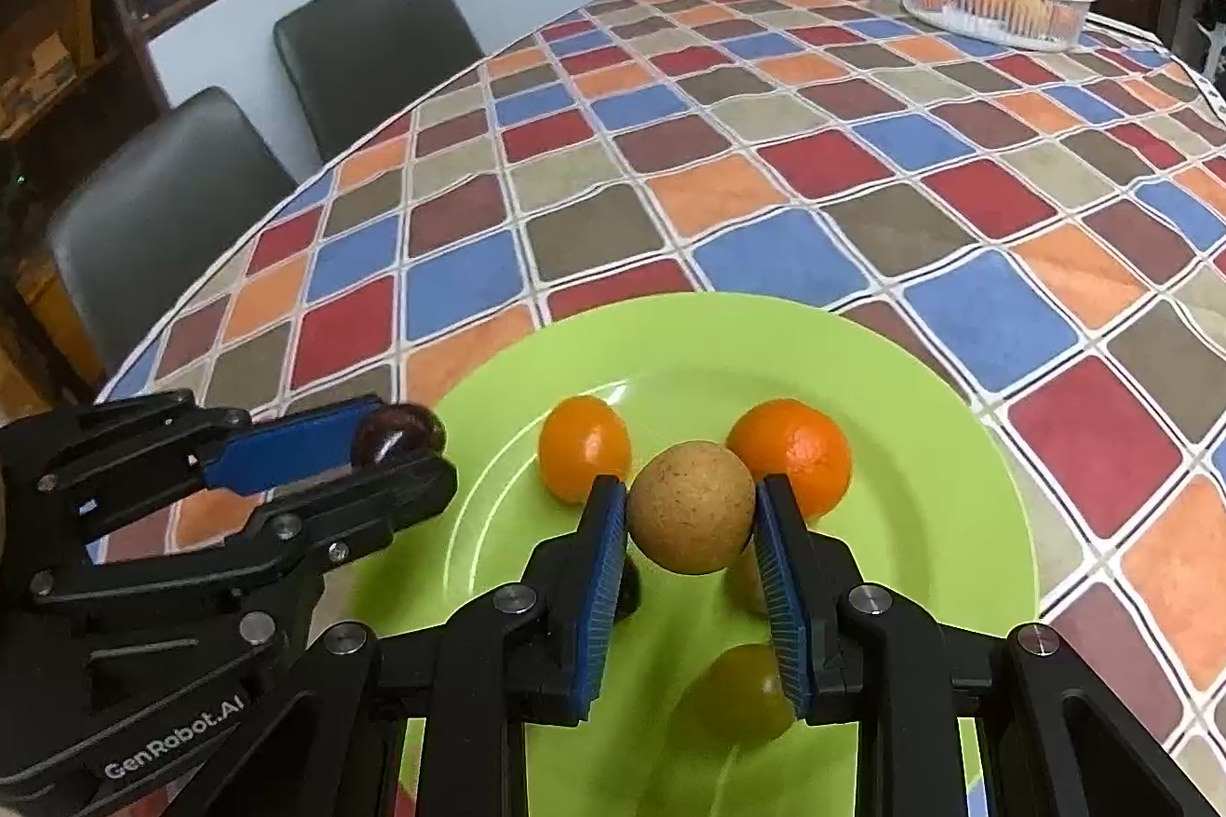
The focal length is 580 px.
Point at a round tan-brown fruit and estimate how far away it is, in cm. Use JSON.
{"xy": [692, 507], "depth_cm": 10.8}
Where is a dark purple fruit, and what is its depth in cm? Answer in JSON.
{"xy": [398, 433], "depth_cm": 13.2}
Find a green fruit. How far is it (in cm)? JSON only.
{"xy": [743, 691], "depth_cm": 12.4}
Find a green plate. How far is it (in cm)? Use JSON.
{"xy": [915, 403], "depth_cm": 18.9}
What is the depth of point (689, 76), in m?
0.458
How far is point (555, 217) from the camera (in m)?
0.323
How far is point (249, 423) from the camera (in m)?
0.121
